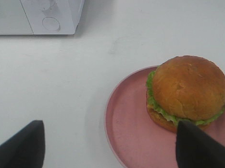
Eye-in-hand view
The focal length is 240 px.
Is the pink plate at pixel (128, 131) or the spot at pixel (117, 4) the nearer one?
The pink plate at pixel (128, 131).
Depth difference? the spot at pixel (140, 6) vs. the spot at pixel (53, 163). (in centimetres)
Approx. 23.9 centimeters.
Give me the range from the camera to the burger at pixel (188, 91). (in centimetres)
Approx. 32.1 centimeters.
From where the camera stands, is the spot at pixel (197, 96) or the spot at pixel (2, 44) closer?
The spot at pixel (197, 96).
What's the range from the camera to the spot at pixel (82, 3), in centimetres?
Approx. 57.6 centimeters.
